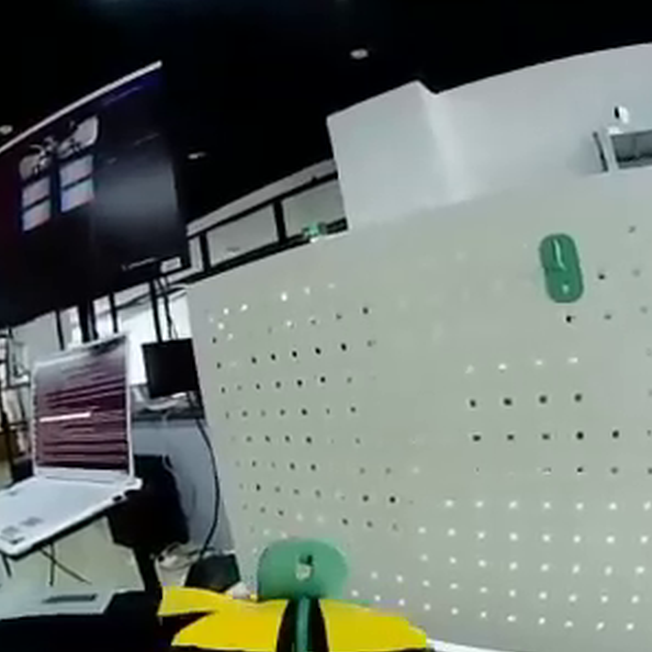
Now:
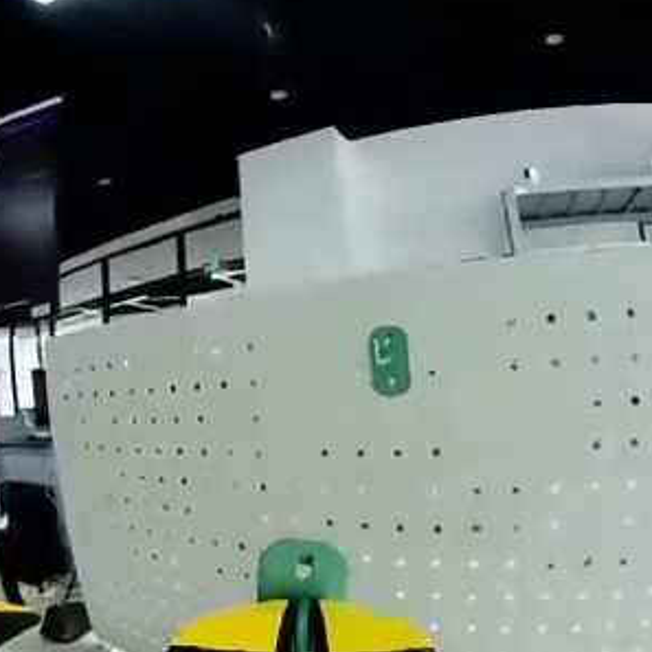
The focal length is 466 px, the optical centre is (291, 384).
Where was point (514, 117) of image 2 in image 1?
[594, 57]
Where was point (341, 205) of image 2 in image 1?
[437, 157]
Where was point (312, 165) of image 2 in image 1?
[403, 121]
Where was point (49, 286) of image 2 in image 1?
[177, 241]
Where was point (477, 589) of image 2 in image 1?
[649, 498]
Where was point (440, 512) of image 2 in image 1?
[615, 418]
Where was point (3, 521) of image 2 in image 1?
[137, 482]
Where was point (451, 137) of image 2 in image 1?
[535, 81]
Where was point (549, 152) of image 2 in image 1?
[633, 92]
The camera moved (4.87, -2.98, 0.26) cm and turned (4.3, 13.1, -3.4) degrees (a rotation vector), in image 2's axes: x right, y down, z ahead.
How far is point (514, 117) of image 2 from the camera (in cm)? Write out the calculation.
Match in image 1: (594, 57)
Lens distortion: too large to triangulate
Depth by eye ≈ 227.4 cm
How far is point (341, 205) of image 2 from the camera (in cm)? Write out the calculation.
Match in image 1: (437, 157)
Lens distortion: too large to triangulate
Depth by eye ≈ 265.5 cm
